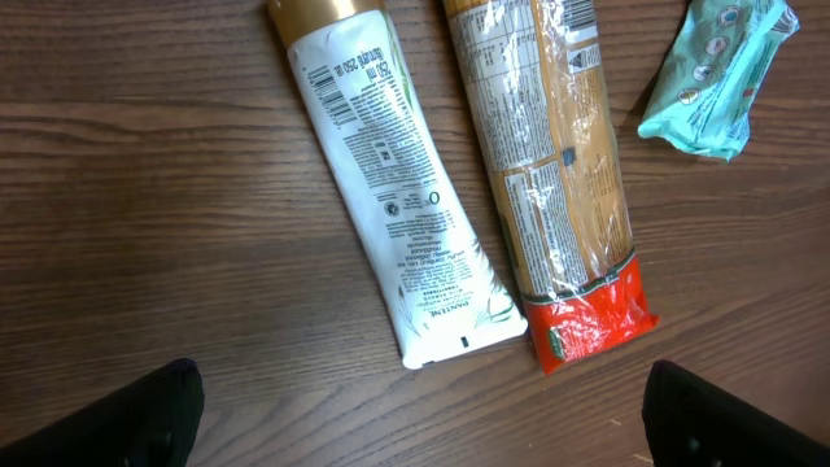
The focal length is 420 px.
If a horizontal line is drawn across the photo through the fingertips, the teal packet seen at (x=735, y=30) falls above it.
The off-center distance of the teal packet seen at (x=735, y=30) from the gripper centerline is 198 millimetres right.
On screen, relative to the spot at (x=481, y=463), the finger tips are higher.
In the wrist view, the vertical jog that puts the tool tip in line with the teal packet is 72 millimetres up.
